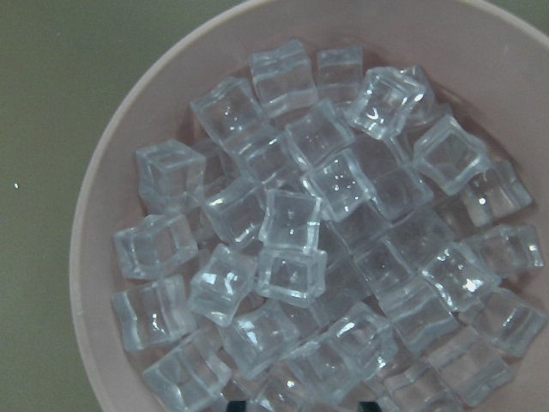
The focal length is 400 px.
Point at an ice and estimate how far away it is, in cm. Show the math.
Position in the image: (153, 248)
Opposite edges: (118, 261), (191, 232)
Size in pixels = √((191 − 118)² + (261 − 232)²) = 79 px
True size ≈ 3.0 cm
Depth = focal length × true size / size in pixels = 400 × 3.0 / 79 = 15.2 cm
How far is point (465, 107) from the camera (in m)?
0.18
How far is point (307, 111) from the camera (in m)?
0.17
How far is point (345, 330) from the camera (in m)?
0.17
